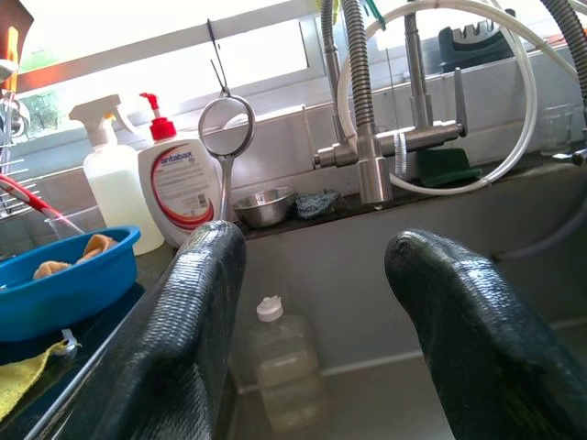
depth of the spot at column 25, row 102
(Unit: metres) 0.560
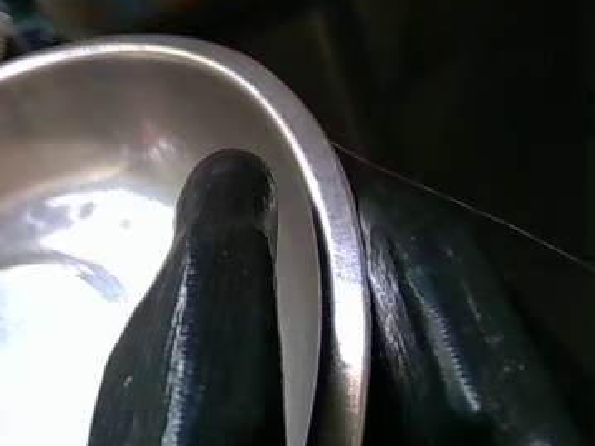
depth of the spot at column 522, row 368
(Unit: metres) 0.066
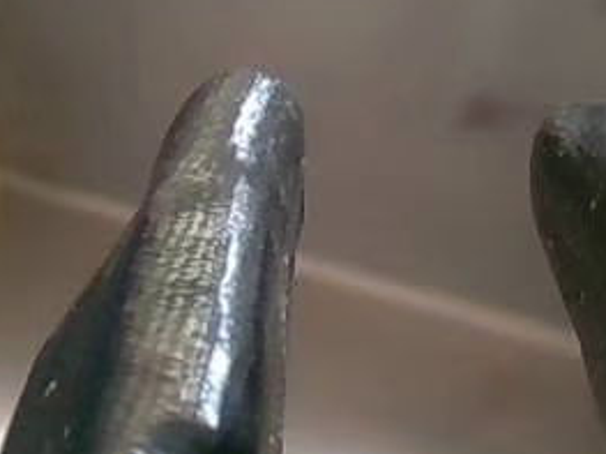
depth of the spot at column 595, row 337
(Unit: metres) 0.086
